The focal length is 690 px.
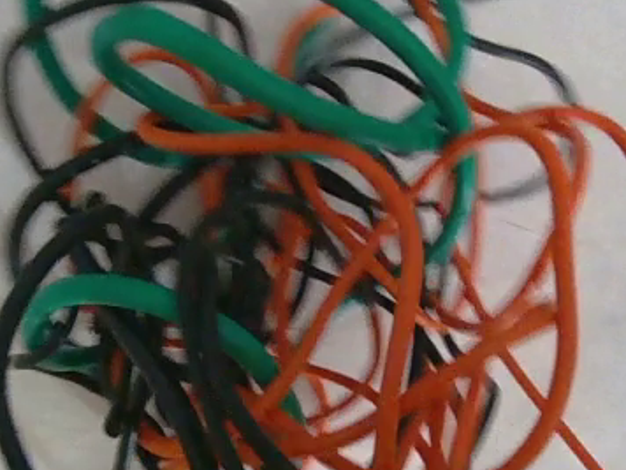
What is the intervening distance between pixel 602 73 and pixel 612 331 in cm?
5.3

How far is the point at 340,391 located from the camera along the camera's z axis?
12.7 centimetres

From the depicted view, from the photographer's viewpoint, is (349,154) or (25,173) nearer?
(349,154)

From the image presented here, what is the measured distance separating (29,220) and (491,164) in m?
0.082

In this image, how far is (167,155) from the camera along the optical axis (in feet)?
0.302

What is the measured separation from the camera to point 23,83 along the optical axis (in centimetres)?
10.5

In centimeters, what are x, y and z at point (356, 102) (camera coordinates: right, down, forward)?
(0.7, -2.3, 12.0)

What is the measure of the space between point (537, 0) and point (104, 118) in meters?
0.080

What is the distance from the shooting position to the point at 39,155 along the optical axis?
107mm

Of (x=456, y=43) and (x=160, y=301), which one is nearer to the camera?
(x=160, y=301)

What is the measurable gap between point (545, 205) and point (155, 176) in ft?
0.245

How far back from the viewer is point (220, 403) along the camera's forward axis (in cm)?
7.3

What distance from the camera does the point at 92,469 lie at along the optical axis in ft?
0.385

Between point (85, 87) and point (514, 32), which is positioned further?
point (514, 32)

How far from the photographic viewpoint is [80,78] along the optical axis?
106 mm

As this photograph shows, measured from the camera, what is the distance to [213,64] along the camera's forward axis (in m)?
0.080

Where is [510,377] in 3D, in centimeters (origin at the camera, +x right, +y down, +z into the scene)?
(4.0, 2.9, 14.0)

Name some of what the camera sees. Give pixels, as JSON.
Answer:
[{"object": "cables", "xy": [299, 293]}]
